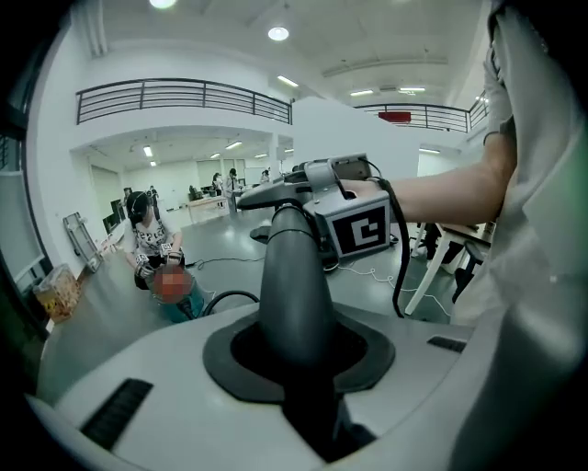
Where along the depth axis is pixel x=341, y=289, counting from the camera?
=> around 1.21 m
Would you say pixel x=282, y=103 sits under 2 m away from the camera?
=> no
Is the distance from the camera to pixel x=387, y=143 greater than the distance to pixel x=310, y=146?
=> no
